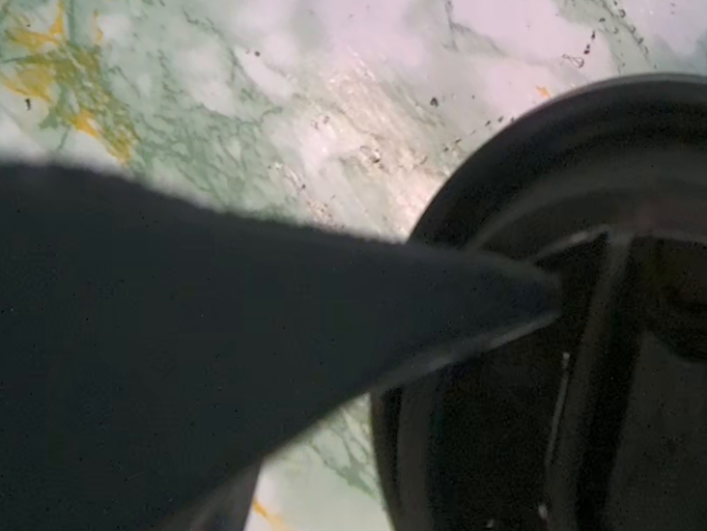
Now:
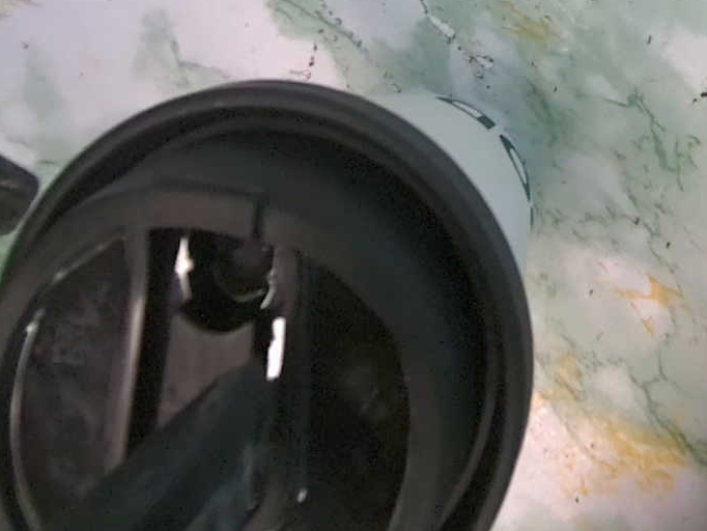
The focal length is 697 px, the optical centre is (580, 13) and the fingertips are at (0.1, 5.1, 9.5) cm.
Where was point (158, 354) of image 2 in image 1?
[623, 372]
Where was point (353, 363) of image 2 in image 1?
out of view
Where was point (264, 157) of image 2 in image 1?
out of view
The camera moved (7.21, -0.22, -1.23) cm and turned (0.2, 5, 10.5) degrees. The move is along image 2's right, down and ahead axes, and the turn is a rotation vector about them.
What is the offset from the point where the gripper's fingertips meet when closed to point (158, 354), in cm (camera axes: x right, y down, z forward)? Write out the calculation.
Match in image 1: (623, 372)
Lens distortion: small
Corrected for the turn = (623, 372) rotated by (-0.2, -5, -10.5) degrees = (627, 365)
Parallax in x = 627 − 158 = 469 px
Pixels from centre = 627 − 580 = 47 px
Depth = (focal length × move right − pixels from centre × move ahead) / parallax = (697 × 7.21 − 47 × (-1.23)) / 469 = (5025.37 − (-57.81)) / 469 = 5083.18 / 469 = 10.8 cm
Right of the camera ≈ -6.6 cm
Down from the camera ≈ 5.0 cm
From the fingertips = (right, down, depth) − fingertips = (-6.6, 5.0, 10.8) − (0.1, 5.1, 9.5) = (-6.7, -0.1, 1.3) cm
Between the fingers? no
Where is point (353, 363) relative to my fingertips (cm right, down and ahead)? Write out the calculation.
Match in image 1: out of view, so can't triangulate
Depth by eye ≈ 10.4 cm
Right of the camera ≈ -3.4 cm
Down from the camera ≈ 4.9 cm
From the fingertips = (right, down, depth) − fingertips = (-3.4, 4.9, 10.4) − (0.1, 5.1, 9.5) = (-3.5, -0.2, 0.9) cm
Between the fingers? maybe
